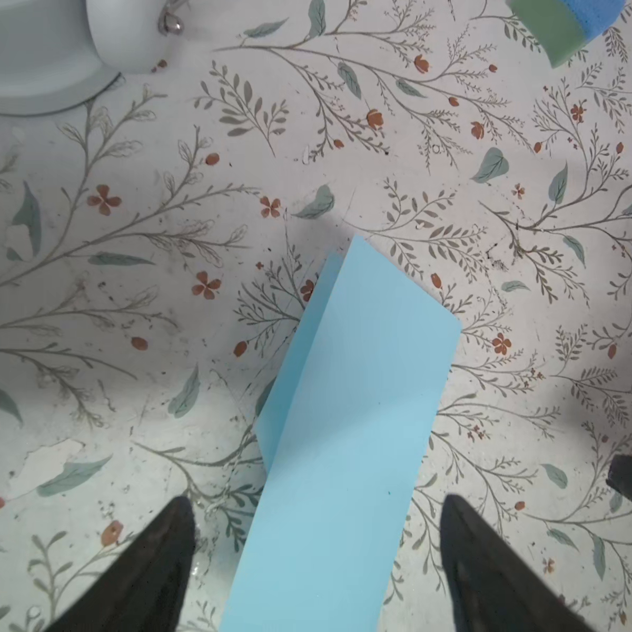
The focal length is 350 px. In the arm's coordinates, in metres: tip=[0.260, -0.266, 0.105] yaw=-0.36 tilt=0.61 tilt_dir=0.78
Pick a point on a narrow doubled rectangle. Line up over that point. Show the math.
Narrow doubled rectangle: pixel (334, 503)
Going straight down, the gripper lands at: (277, 457)
Offset right in the image ≈ 0.026 m
Offset up in the image ≈ -0.022 m
Image right, in the arm's axes = (cos(yaw), sin(yaw)) = (cos(-0.36), sin(-0.36)) = (0.936, -0.352)
Image up, in the arm's axes = (-sin(yaw), cos(yaw)) = (0.352, 0.936)
Move = offset right · image right + offset up · image up = 0.026 · (0.936, -0.352) + (-0.022) · (0.352, 0.936) = (0.017, -0.030) m
New position = tip + move = (0.260, -0.266) + (0.017, -0.030) = (0.277, -0.296) m
Length of the move = √(0.017² + (-0.030)²) = 0.034 m
Lined up before the move (within 0.02 m)? 0.034 ≥ 0.02, so no
